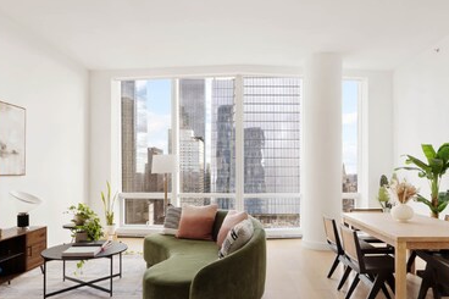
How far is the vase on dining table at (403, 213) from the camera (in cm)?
359.6
